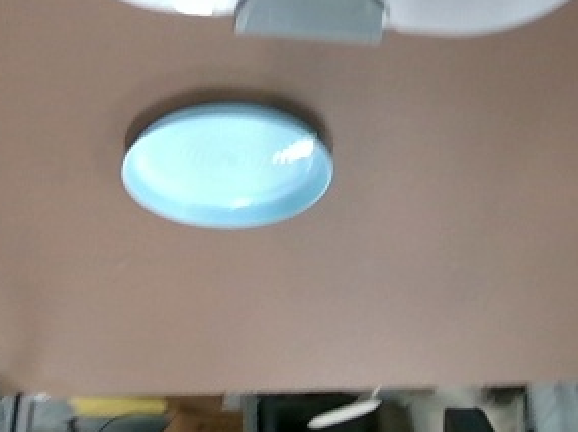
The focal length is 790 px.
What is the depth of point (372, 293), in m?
0.97
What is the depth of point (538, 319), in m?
1.05
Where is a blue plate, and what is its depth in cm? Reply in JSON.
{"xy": [217, 166], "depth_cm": 71.3}
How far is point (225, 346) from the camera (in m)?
1.11
